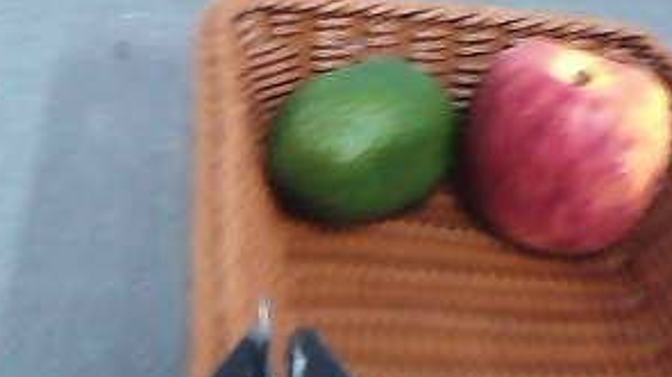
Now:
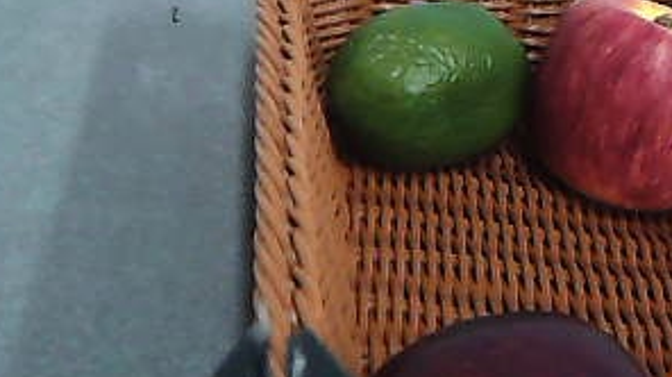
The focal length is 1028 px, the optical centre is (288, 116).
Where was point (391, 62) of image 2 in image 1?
[321, 133]
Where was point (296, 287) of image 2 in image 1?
out of view
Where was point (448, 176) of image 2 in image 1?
[384, 224]
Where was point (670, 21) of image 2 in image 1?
[588, 77]
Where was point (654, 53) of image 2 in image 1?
[570, 116]
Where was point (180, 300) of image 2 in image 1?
out of view
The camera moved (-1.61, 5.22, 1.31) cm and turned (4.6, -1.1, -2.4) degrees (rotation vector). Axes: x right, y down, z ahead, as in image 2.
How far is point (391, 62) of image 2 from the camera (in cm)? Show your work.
Same point in image 1: (321, 133)
Lens distortion: small
With the camera's turn undone = (321, 133) rotated by (-4.6, 1.1, 2.4) degrees = (338, 218)
Disparity in y = 218 - 62 = 156 px
Pixels from centre = 218 - 116 = 102 px
Depth = (focal length * move down - pixels from centre * move ahead) / disparity = (1028 * 5.22 - 102 * 1.31) / 156 = (5366.16 - 133.62) / 156 = 5232.54 / 156 = 33.5 cm
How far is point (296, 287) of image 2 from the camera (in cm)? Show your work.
Same point in image 1: out of view, so can't triangulate
Depth by eye ≈ 22.6 cm
